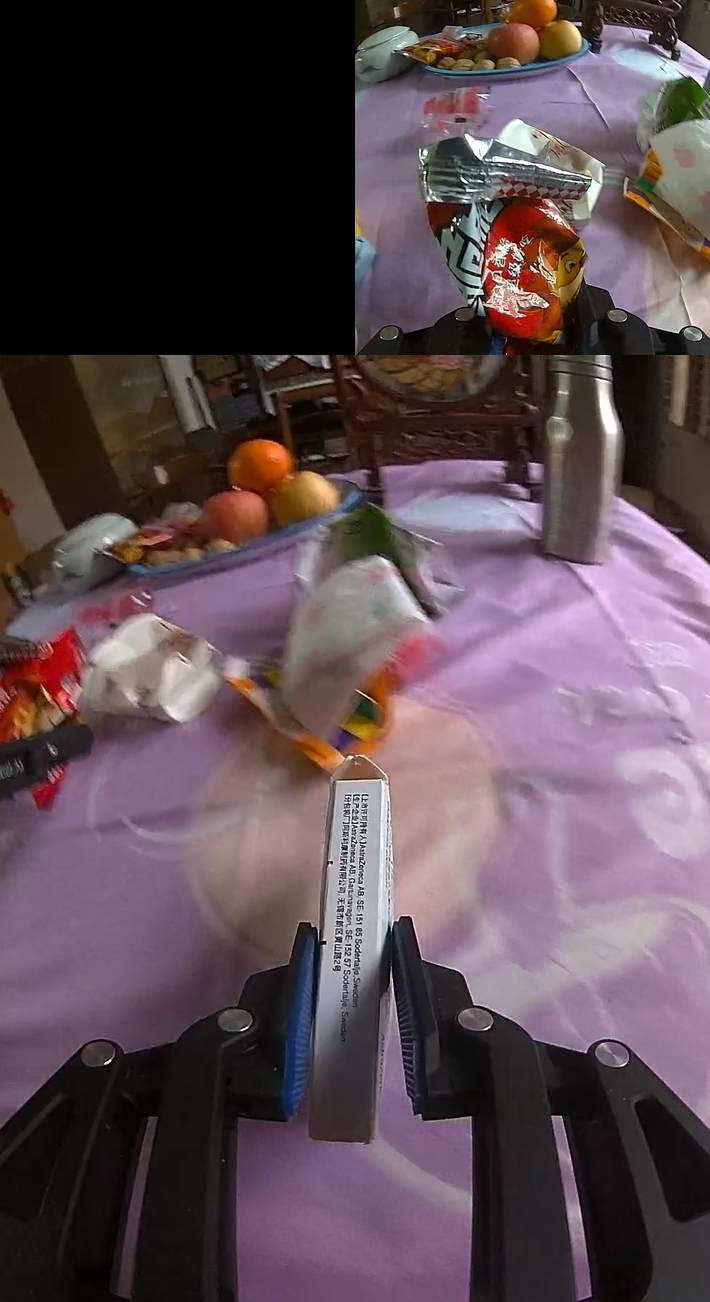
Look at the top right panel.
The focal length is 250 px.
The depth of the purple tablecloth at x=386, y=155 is 25 centimetres.
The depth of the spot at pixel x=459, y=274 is 6 centimetres.
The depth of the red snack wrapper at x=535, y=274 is 8 centimetres.
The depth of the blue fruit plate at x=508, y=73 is 33 centimetres.
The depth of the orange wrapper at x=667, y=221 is 17 centimetres.
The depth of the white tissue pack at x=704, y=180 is 16 centimetres.
